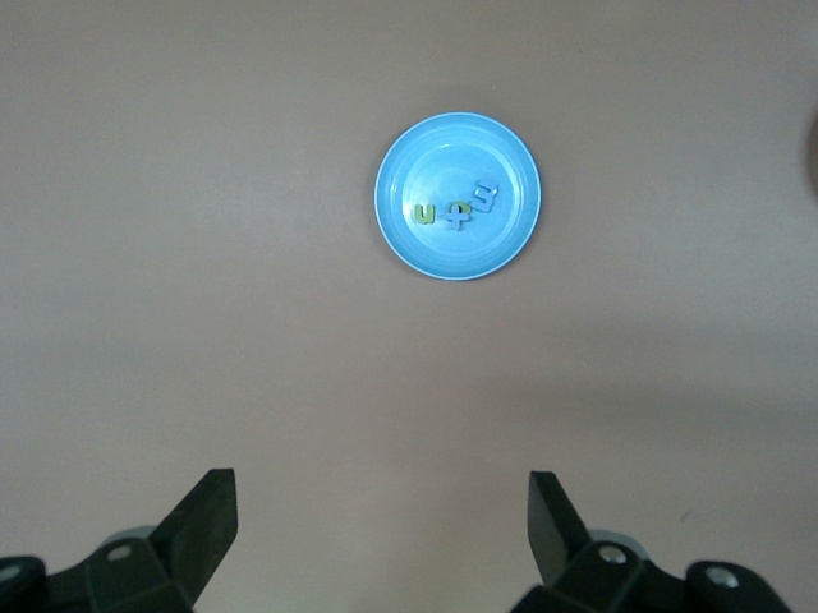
(1) Across, is the blue plate located at <458, 179> bigger than 8 centimeters?
Solution: Yes
